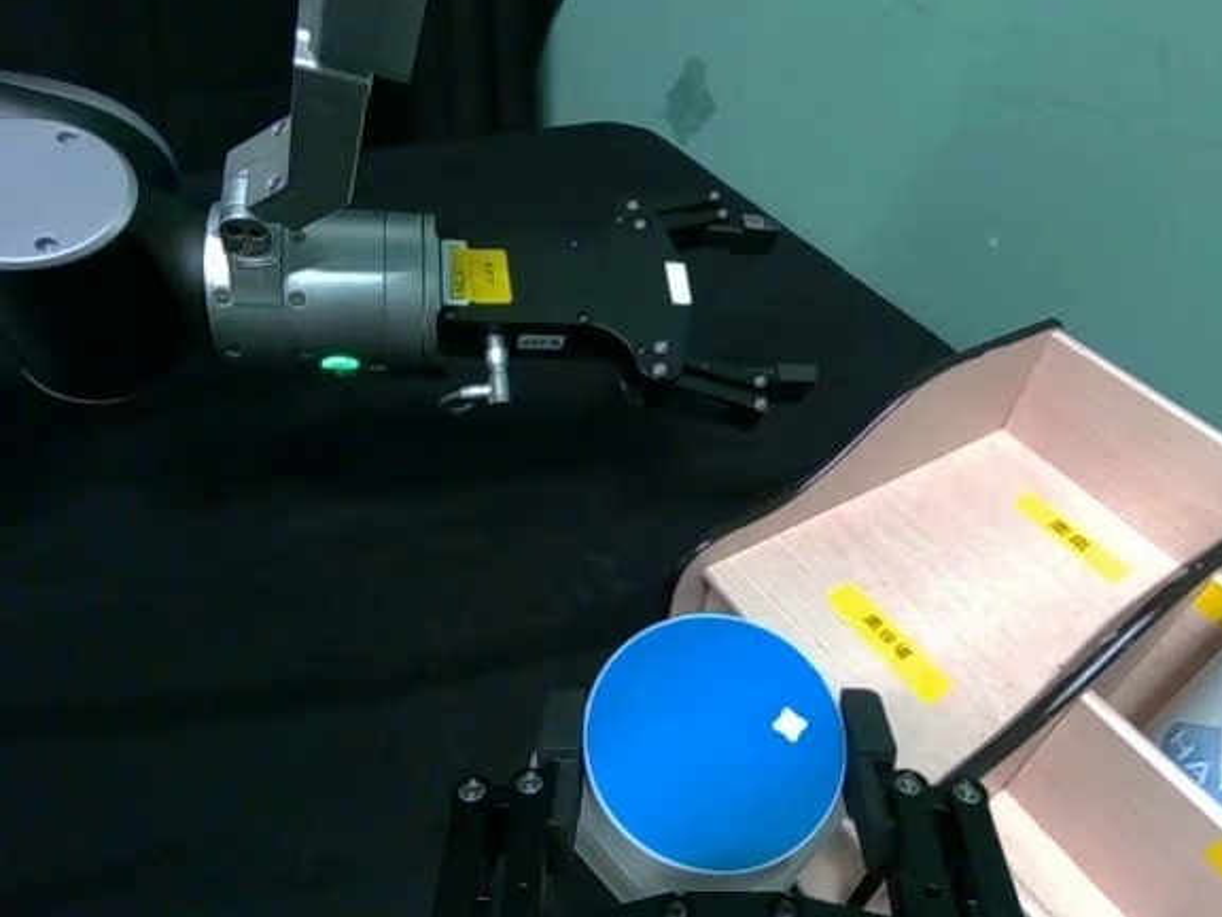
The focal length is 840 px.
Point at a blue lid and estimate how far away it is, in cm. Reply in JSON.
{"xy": [713, 733], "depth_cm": 15.3}
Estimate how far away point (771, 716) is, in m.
0.155
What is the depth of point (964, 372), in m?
0.323
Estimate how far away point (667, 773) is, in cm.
14.8
